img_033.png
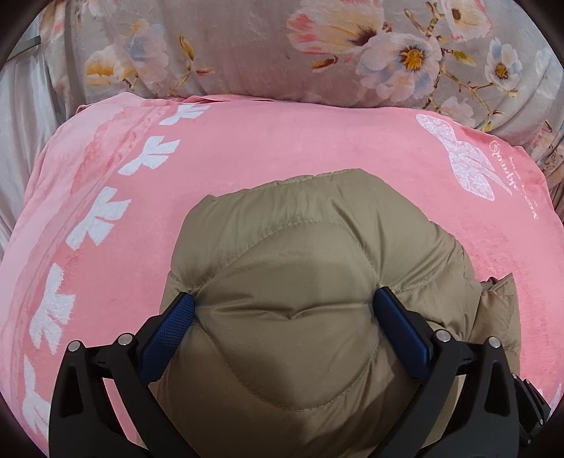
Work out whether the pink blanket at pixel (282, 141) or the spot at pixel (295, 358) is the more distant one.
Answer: The pink blanket at pixel (282, 141)
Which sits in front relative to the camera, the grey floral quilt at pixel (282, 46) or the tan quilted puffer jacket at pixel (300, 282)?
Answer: The tan quilted puffer jacket
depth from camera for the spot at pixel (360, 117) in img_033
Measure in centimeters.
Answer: 36.7 centimeters
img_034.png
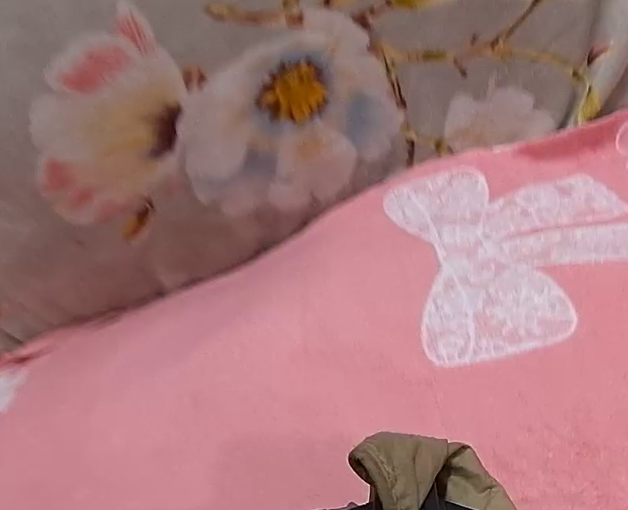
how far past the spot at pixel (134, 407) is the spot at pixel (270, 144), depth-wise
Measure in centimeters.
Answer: 9.5 centimeters
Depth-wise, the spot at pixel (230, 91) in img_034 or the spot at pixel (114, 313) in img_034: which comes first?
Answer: The spot at pixel (230, 91) in img_034
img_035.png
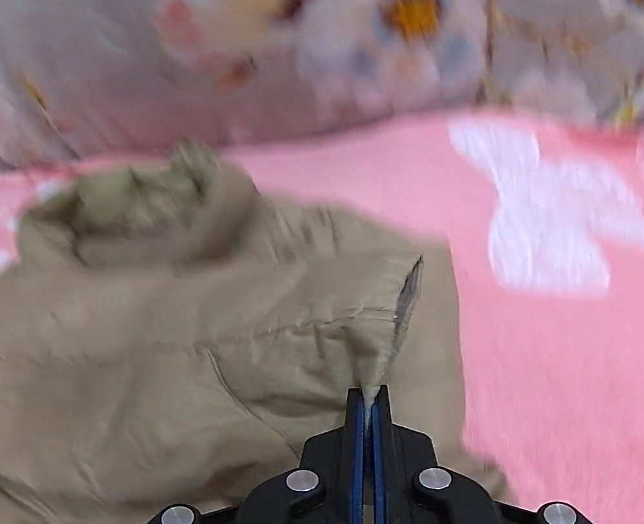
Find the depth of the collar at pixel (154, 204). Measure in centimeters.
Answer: 34.4 centimeters
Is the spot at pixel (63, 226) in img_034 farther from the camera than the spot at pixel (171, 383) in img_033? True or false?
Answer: True
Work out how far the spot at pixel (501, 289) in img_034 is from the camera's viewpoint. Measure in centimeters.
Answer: 32.4 centimeters
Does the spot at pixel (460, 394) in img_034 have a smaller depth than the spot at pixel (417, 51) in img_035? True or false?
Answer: True
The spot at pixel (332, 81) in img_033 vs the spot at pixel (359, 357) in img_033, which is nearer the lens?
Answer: The spot at pixel (359, 357) in img_033
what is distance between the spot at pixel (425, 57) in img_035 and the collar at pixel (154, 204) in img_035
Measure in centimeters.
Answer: 32.8 centimeters
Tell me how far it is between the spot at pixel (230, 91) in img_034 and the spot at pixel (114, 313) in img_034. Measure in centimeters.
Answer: 31.2 centimeters
